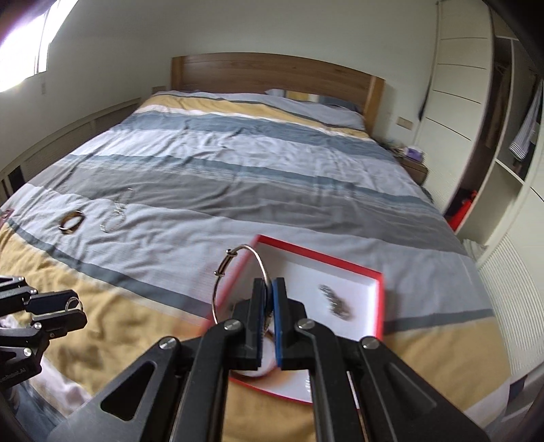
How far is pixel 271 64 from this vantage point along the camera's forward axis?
51.44 inches

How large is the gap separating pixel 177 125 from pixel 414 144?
199.0 centimetres

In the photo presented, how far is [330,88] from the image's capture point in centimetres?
137.1

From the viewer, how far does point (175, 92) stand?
4.154 ft

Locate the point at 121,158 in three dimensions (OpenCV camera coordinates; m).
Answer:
(-0.524, -0.248, 0.572)

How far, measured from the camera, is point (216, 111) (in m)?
1.152

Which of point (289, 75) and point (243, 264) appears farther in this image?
point (289, 75)

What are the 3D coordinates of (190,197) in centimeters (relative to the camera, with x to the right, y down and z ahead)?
(-17.7, -7.1, 44.3)

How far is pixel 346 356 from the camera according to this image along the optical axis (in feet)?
0.213

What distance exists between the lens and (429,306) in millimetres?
272

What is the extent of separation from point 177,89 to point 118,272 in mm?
1903

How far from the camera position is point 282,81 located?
1.389 meters

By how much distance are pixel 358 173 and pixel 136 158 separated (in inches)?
30.70

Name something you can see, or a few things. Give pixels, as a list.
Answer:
- wire bangle (240, 281)

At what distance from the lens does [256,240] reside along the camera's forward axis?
0.317 m

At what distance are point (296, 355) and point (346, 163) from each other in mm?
794

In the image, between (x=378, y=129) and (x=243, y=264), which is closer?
(x=243, y=264)

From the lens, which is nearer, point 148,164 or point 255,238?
point 255,238
